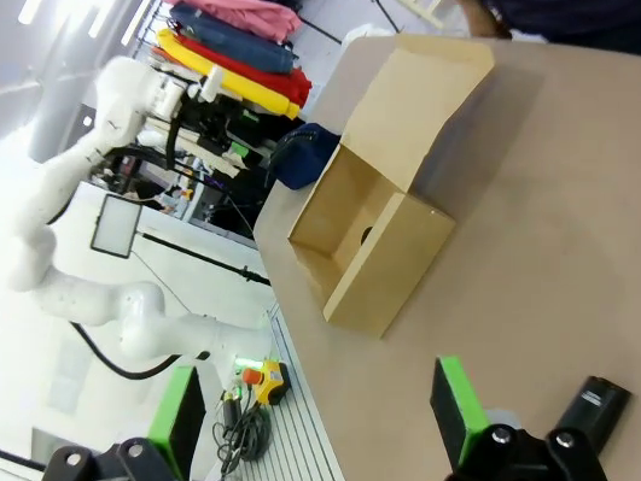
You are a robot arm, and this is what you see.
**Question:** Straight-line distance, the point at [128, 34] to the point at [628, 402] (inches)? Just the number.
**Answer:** 269.6

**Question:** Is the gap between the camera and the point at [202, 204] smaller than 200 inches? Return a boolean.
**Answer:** true

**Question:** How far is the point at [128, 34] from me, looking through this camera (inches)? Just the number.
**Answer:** 217.2

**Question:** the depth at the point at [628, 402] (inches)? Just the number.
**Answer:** 10.1

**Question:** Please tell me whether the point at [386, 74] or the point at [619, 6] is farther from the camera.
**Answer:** point at [386, 74]

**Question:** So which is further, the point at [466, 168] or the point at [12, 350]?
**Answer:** point at [12, 350]

